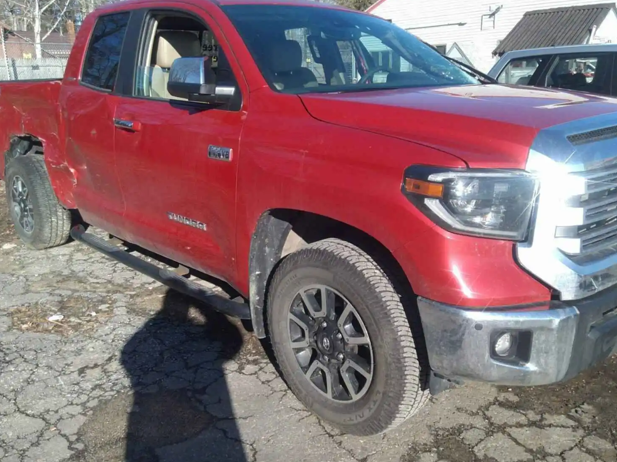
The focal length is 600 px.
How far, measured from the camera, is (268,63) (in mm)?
3125

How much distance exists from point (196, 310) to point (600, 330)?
2.77m

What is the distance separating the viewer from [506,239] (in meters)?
2.19

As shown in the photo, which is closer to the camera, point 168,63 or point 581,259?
point 581,259

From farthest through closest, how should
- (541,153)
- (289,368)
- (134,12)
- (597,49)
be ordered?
1. (597,49)
2. (134,12)
3. (289,368)
4. (541,153)

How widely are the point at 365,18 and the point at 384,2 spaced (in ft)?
87.3

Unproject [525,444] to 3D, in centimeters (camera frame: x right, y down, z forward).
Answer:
(101, 99, 274)

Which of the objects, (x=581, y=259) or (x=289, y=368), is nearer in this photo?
(x=581, y=259)

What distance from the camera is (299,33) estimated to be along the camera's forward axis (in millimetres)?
3473

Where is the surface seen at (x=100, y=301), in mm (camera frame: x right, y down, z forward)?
(-1555, 526, 4519)

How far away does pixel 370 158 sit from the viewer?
2409 mm

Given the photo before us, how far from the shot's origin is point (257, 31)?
3.31 metres

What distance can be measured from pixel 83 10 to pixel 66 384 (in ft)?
136

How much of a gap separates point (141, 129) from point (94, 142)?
676mm

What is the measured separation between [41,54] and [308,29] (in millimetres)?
30502

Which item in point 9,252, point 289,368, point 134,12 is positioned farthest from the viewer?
point 9,252

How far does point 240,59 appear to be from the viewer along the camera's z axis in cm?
312

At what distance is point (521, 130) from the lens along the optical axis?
2231mm

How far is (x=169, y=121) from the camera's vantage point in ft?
11.2

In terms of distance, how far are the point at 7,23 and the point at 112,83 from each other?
43.0 metres

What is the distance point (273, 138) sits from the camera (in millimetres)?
2811

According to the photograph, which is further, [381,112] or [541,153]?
[381,112]

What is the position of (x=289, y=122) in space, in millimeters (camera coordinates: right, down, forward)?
(-86, -503, 2782)
